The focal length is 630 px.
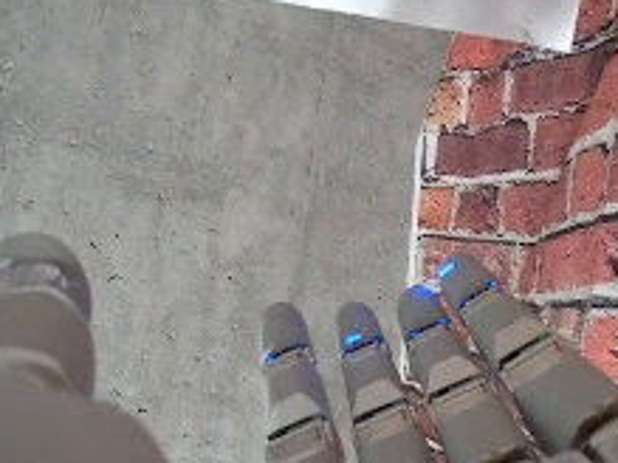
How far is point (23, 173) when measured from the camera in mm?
763

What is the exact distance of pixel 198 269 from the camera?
81.1 cm

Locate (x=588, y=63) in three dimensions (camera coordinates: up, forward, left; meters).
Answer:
(0.166, 0.685, -0.306)

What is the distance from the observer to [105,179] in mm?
786

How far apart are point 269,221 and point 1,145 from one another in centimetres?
29.5

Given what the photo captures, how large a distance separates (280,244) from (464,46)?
14.13 inches

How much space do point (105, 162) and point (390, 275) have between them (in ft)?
1.246

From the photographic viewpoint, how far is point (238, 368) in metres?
0.817

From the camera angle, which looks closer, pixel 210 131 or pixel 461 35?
pixel 210 131

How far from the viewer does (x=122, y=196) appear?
79.0 cm

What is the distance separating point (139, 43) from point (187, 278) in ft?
0.816

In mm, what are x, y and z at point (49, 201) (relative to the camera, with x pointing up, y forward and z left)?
(22, 770, 280)

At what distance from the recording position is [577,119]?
0.697 metres

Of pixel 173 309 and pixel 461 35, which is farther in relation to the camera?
pixel 461 35

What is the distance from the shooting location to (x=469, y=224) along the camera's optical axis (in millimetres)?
856

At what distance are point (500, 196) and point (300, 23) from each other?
326mm

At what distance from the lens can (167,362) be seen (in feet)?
2.604

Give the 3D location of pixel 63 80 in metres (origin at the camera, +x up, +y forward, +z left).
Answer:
(0.142, 0.777, 0.259)

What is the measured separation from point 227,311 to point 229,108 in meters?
0.229

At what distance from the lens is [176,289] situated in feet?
2.628
